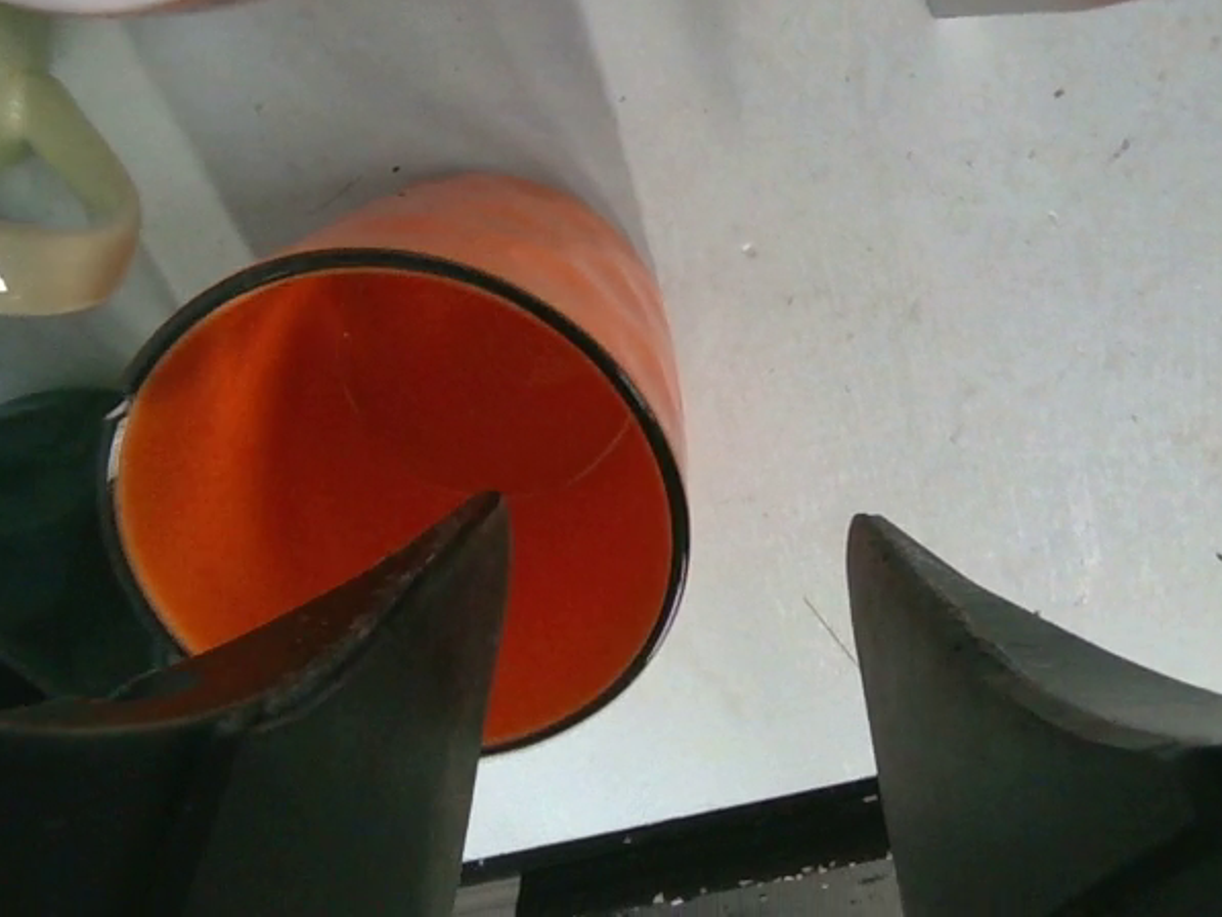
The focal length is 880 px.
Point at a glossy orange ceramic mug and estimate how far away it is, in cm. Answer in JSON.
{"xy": [422, 363], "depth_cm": 21.0}
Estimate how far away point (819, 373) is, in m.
0.21
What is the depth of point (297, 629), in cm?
9.2
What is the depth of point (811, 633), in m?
0.25
